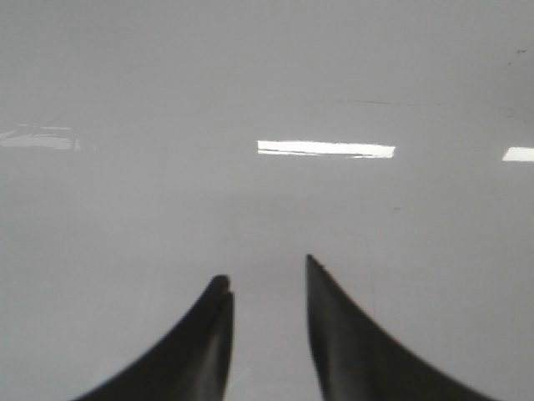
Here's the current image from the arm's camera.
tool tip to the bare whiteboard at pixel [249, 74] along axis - 30.9 cm
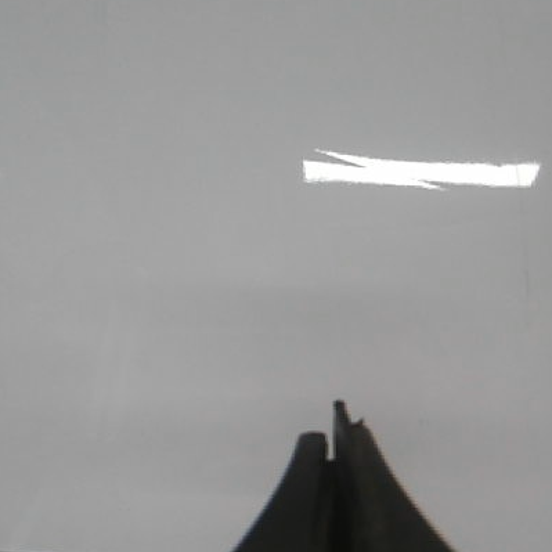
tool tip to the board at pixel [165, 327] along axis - 22.1 cm
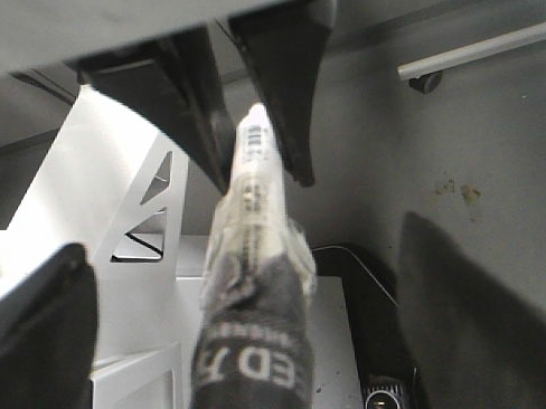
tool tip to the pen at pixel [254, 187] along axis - 3.4 cm
